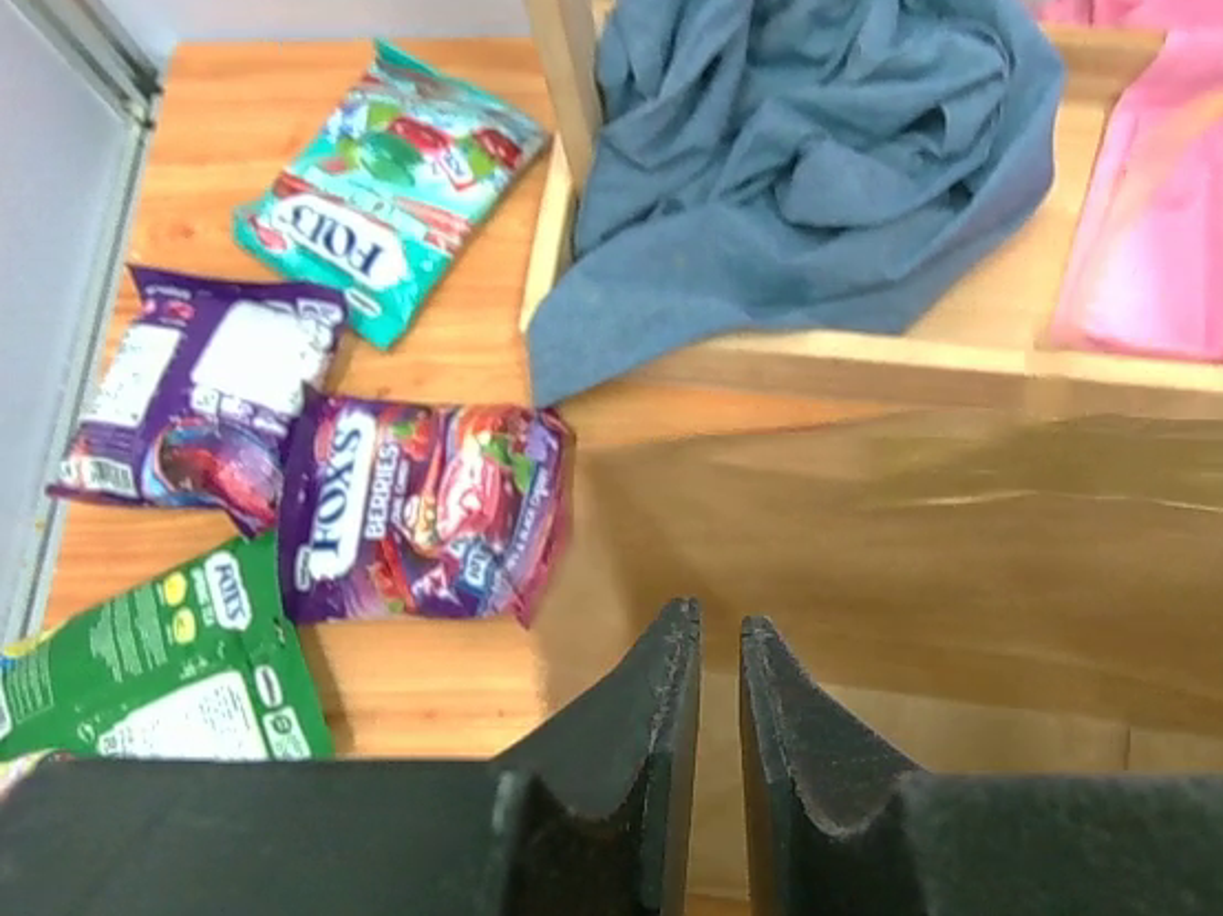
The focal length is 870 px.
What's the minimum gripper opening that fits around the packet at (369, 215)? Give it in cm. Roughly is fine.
16

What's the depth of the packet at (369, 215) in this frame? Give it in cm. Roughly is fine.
51

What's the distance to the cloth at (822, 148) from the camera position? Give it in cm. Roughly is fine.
44

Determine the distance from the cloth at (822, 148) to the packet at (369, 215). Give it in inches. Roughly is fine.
11

